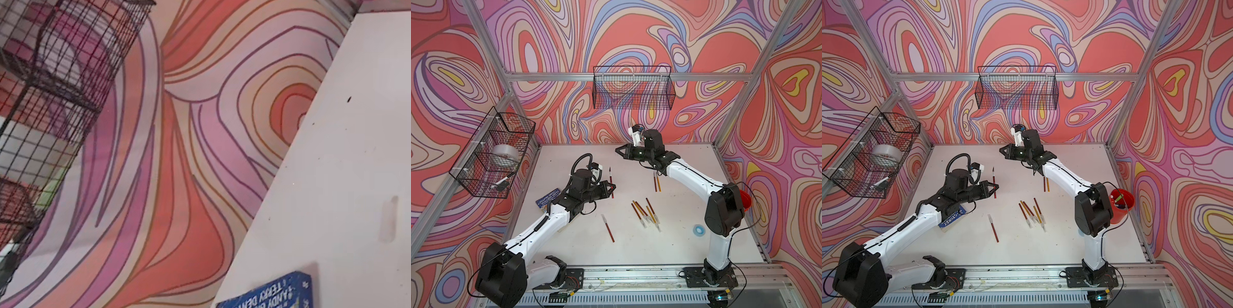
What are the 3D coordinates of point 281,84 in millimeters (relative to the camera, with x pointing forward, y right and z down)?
(690, 124, -105)

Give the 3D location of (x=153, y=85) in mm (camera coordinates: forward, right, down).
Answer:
(637, -63, -88)

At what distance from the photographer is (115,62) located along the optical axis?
60.8 cm

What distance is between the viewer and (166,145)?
0.66m

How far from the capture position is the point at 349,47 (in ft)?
2.02

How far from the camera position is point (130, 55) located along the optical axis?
62.2 centimetres

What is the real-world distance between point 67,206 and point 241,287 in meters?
0.25

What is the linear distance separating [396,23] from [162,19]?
1.048ft

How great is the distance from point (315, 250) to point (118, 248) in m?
0.29

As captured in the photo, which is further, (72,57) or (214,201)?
(214,201)

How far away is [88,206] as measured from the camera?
2.124ft

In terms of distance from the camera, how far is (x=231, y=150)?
0.69 metres

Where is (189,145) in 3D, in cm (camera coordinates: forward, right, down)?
(66.8, -1.6, -1.2)

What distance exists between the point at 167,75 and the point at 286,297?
329 mm

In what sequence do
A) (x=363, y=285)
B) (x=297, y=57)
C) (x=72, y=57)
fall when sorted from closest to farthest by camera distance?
1. (x=363, y=285)
2. (x=72, y=57)
3. (x=297, y=57)

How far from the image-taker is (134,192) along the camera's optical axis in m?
0.66

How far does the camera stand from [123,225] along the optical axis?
66.4cm

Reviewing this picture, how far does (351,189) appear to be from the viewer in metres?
0.49

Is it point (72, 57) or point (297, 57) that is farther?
point (297, 57)

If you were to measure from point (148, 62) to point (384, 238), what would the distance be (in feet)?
1.26

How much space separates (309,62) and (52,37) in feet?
1.18

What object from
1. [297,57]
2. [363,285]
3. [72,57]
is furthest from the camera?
[297,57]
